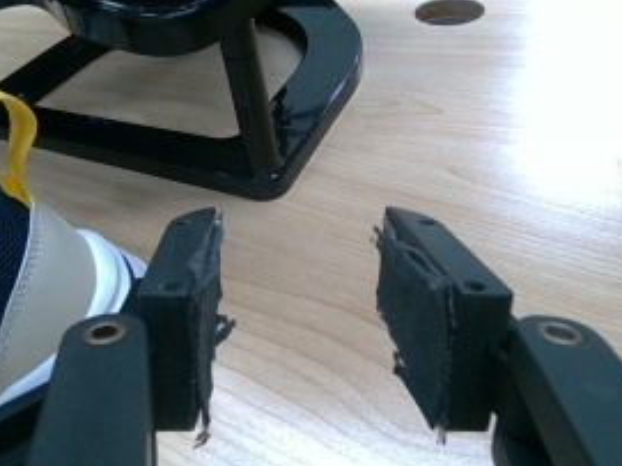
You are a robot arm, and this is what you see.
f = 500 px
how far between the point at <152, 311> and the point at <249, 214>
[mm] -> About 177mm.
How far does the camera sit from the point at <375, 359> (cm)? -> About 19cm.
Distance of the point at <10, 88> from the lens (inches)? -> About 14in.
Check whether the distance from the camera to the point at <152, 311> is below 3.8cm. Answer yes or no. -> No.
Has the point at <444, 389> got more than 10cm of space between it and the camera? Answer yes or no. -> No.
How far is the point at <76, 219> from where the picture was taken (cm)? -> About 26cm.
